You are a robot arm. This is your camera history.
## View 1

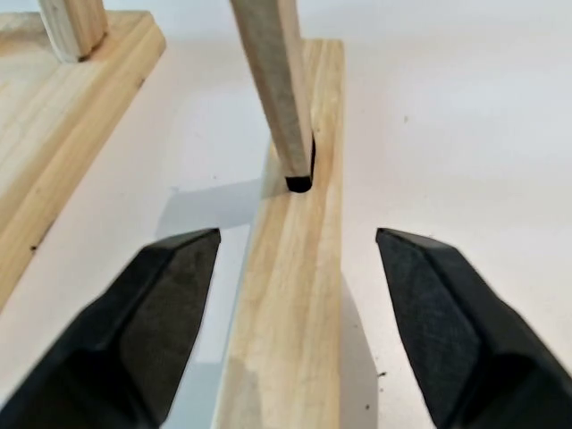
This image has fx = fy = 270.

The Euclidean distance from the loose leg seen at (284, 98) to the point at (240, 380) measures 7.1cm.
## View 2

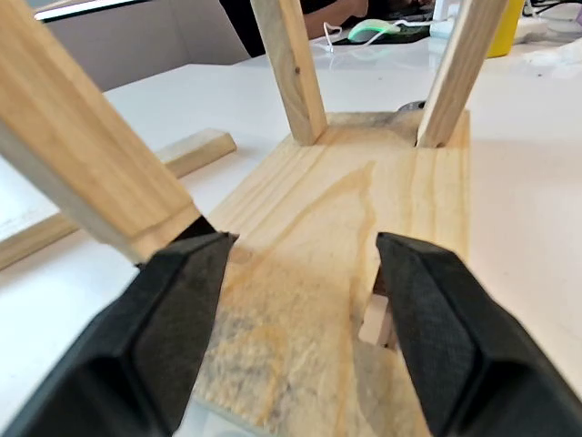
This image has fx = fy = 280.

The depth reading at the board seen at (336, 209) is 16.4cm.
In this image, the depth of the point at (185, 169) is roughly 26.5cm.
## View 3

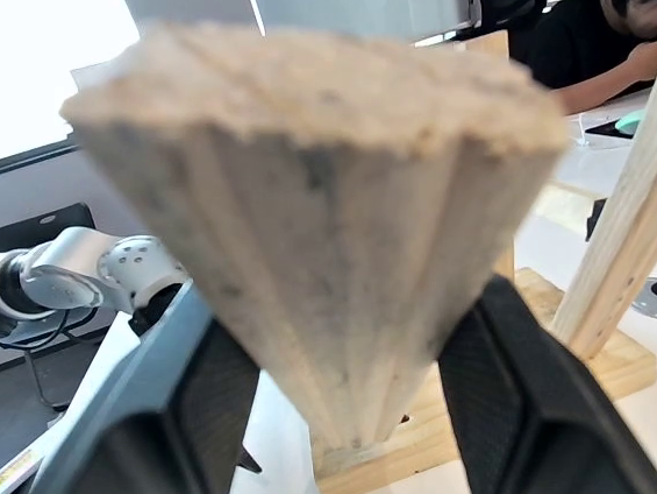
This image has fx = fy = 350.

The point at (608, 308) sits 19.2cm from the camera.
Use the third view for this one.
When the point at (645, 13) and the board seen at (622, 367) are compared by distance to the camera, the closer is the board seen at (622, 367).
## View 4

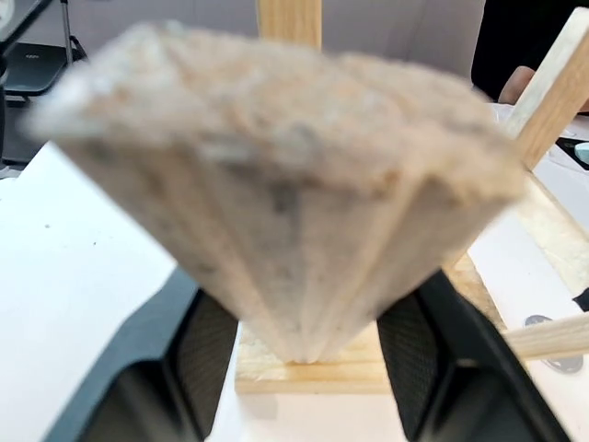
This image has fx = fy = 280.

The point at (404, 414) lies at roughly 7.1cm from the camera.
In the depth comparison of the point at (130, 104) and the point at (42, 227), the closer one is the point at (130, 104).
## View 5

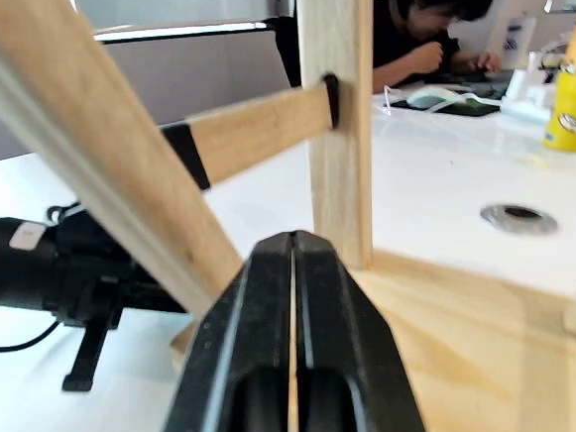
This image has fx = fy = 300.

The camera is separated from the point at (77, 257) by 15.6cm.
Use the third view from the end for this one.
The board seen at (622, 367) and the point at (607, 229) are 13.1cm apart.
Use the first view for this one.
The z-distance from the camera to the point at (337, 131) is 13.0cm.
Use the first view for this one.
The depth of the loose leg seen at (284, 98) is 6.3cm.
